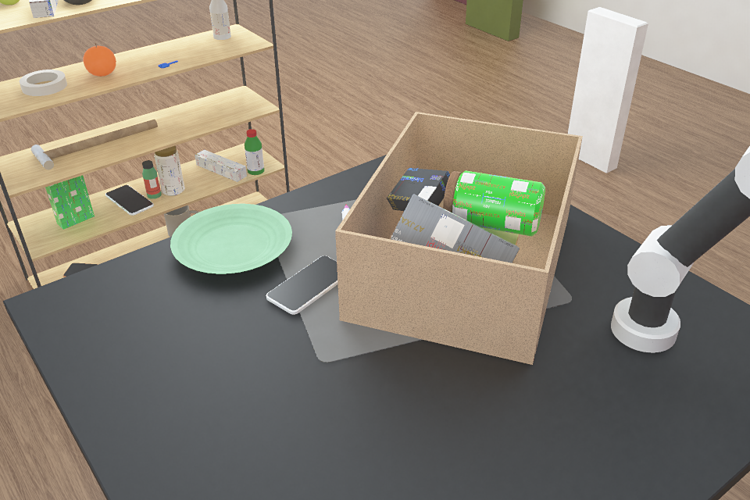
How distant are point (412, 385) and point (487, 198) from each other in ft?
0.973

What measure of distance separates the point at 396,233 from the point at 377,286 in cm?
8.4

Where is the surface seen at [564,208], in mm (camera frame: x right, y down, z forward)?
(280, -61, 1087)

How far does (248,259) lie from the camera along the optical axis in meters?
1.266

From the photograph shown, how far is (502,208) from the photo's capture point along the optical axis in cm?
109.0

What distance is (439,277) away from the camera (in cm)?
103.0

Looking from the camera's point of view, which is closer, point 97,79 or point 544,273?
point 544,273

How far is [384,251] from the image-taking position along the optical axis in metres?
1.035

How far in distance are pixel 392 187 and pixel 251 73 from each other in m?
2.392

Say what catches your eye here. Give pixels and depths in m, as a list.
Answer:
- plate [230, 238]: 1.316 m
- jar [495, 201]: 1.092 m

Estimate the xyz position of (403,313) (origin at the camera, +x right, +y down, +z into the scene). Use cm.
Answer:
(4.2, 9.5, 109.2)

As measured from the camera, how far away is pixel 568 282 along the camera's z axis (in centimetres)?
121.9

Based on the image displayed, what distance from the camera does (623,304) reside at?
1.121 m

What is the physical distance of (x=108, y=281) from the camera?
48.40 inches

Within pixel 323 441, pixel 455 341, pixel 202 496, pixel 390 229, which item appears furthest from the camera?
pixel 390 229

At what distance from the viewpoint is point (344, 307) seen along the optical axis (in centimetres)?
112.5

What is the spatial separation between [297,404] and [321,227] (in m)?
0.422

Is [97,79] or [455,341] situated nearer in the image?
[455,341]
